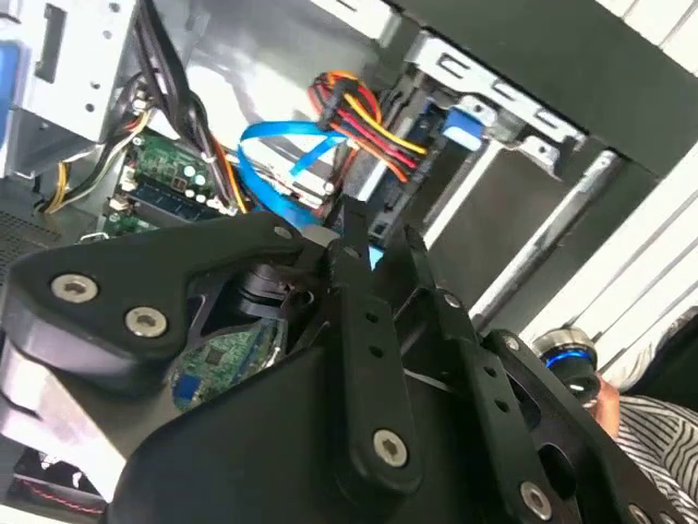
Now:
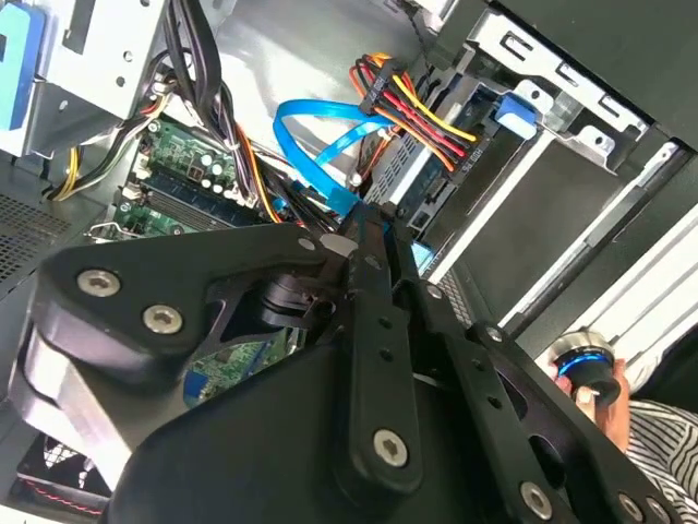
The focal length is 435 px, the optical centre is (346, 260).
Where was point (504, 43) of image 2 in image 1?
[441, 63]
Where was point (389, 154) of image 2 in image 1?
[357, 163]
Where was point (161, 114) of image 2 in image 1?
[145, 128]
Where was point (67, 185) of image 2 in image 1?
[56, 197]
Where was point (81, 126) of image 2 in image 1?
[57, 148]
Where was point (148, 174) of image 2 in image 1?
[134, 185]
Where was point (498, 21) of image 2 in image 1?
[434, 43]
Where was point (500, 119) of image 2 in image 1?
[445, 132]
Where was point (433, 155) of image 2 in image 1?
[388, 168]
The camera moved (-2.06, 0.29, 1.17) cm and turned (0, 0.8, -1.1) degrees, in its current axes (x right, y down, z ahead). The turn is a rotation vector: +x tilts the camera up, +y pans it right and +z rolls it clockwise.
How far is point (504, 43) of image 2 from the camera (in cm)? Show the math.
Match in image 1: (441, 63)
Lens distortion: small
Without the rotation = (441, 63) rotated by (0, -0.8, 1.1) degrees = (438, 65)
Parallax in x = 438 - 504 = -66 px
Pixels from centre = 438 - 346 = 92 px
Depth = (focal length * move right - pixels from centre * move ahead) / parallax = (435 * (-2.06) - 92 * 1.17) / (-66) = (-896.1 - 107.64) / (-66) = -1003.74 / (-66) = 15.2 cm
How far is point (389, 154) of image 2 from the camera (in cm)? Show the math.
Match in image 1: (357, 163)
Lens distortion: small
Without the rotation = (357, 163) rotated by (0, -0.8, 1.1) degrees = (353, 163)
Parallax in x = 353 - 389 = -36 px
Pixels from centre = 353 - 346 = 7 px
Depth = (focal length * move right - pixels from centre * move ahead) / parallax = (435 * (-2.06) - 7 * 1.17) / (-36) = (-896.1 - 8.19) / (-36) = -904.29 / (-36) = 25.1 cm
